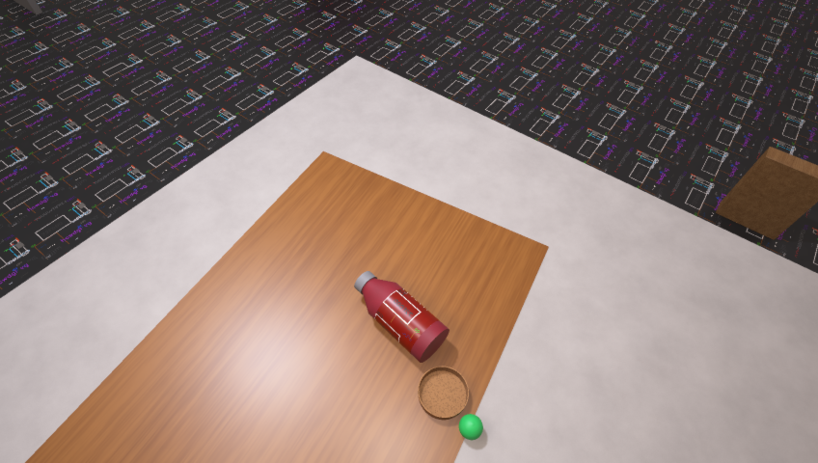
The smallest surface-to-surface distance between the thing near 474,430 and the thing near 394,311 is 78 millimeters.
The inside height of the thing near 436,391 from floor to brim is 11 millimeters.
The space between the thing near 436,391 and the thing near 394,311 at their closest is 13 millimeters.
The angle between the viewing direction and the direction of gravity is 37°.
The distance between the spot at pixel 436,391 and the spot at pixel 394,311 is 108 millimeters.
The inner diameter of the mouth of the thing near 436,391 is 58 millimeters.
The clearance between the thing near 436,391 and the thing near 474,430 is 6 millimeters.
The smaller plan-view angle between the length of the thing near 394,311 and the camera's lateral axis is 44°.
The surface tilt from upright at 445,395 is 90°.
